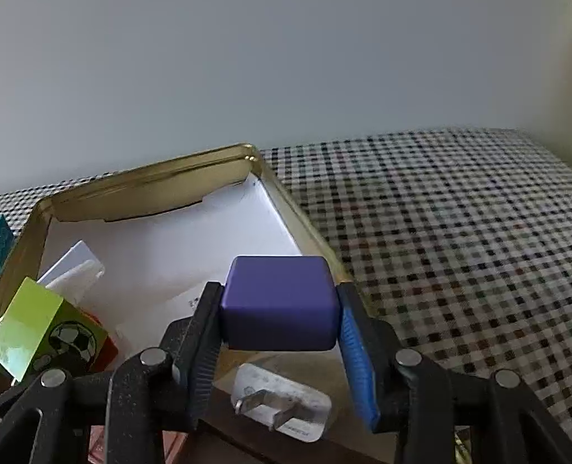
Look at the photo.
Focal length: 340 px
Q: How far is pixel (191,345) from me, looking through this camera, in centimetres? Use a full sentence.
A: Pixel (191,345) has a depth from the camera of 8.2 centimetres.
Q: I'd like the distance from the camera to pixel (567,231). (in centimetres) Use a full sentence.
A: Pixel (567,231) appears at a camera distance of 22.3 centimetres.
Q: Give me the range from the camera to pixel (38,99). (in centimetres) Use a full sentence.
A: From the viewpoint of this photo, pixel (38,99) is 32.3 centimetres away.
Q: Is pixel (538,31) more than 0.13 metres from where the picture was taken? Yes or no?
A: Yes
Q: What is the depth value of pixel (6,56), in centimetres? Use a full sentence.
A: Pixel (6,56) has a depth from the camera of 28.1 centimetres.
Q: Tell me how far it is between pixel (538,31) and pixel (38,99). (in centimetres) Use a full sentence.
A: As the crow flies, pixel (538,31) to pixel (38,99) is 66.1 centimetres.
